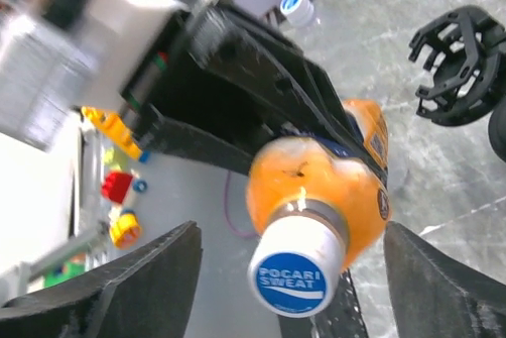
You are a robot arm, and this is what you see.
(1) To get to the blue label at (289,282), does the orange bottle need to travel up or down in the frame?
a. down
b. up
Solution: a
(2) I need the image direction: is the cap at (297,259) up or down from the orange bottle in this shot?
a. up
b. down
Solution: b
